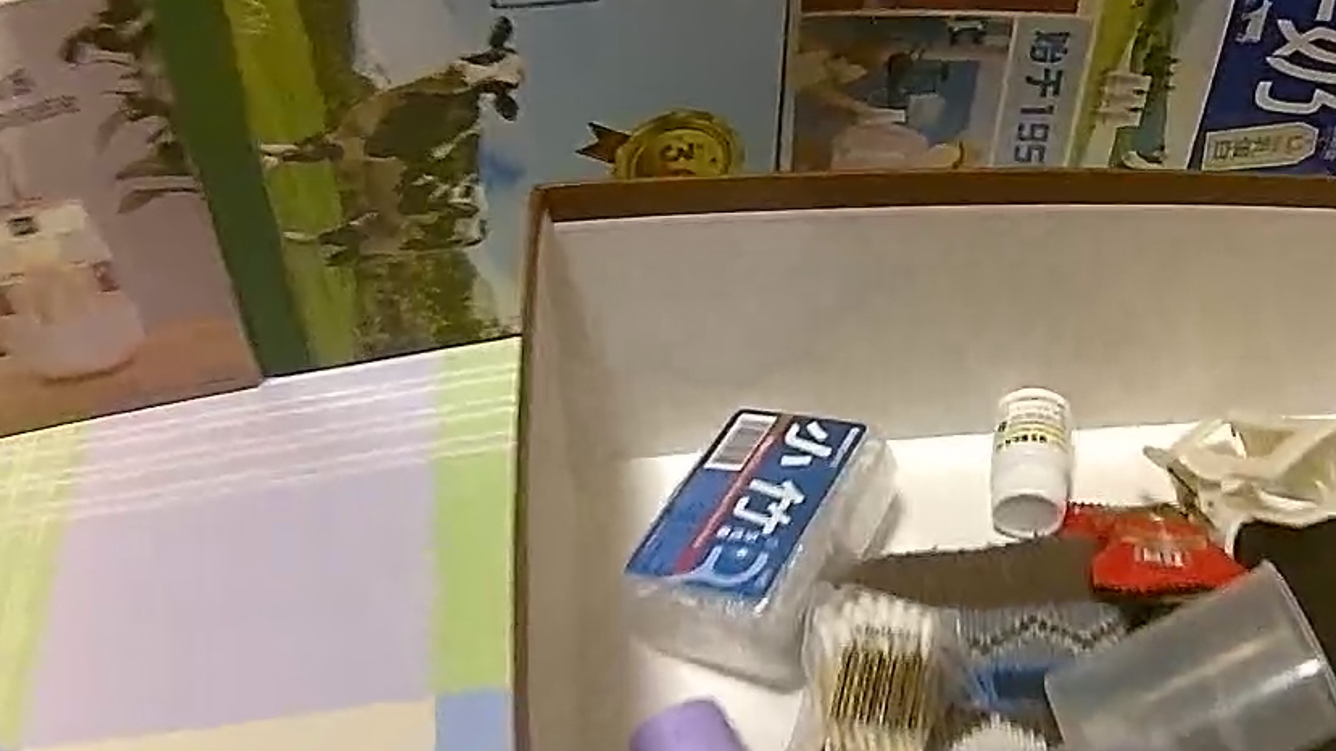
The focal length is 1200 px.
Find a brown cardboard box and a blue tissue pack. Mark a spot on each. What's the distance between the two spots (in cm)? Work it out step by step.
Brown cardboard box: pixel (1025, 192), depth ≈ 35.0 cm
Blue tissue pack: pixel (759, 540), depth ≈ 34.5 cm
Offset across the image ≈ 13.1 cm
Depth offset = 35.0 - 34.5 = 0.5 cm
Straight-line distance = √(offset across the image² + depth offset²) = √(13.1² + 0.5²) = 13.1 cm
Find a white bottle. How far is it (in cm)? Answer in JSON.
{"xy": [1030, 458], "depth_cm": 39.4}
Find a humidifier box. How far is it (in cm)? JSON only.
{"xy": [12, 166], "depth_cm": 31.6}
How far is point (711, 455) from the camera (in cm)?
37.8
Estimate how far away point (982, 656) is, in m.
0.345
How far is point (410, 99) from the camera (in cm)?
35.5
